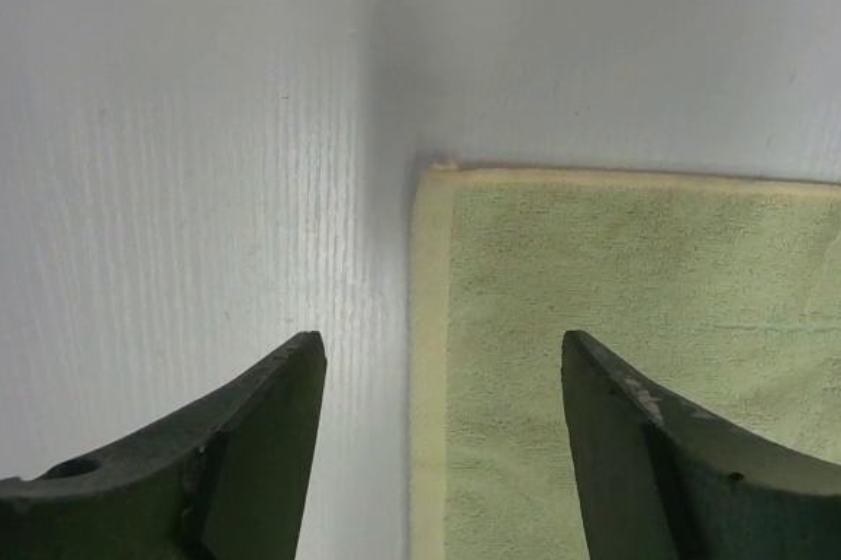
left or right the towel located at [834, 311] ... right
axial distance tip to the towel located at [834, 311] ... 2 in
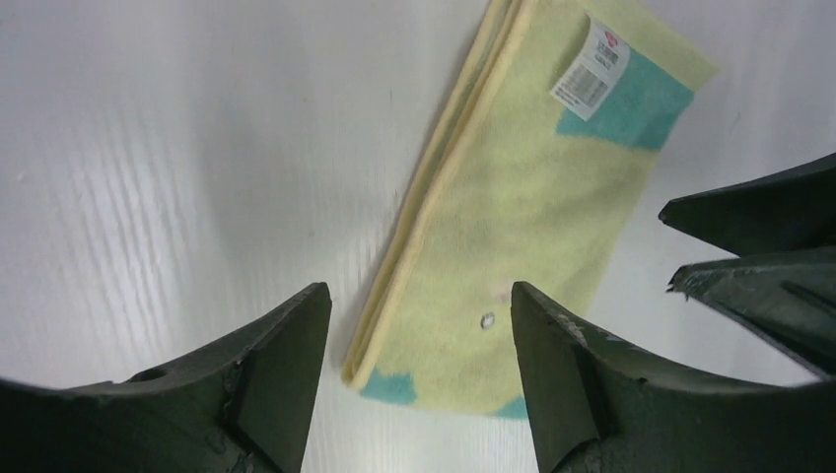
left or right the towel located at [535, 167] ... right
axial distance tip to the towel located at [535, 167] ... 4 in
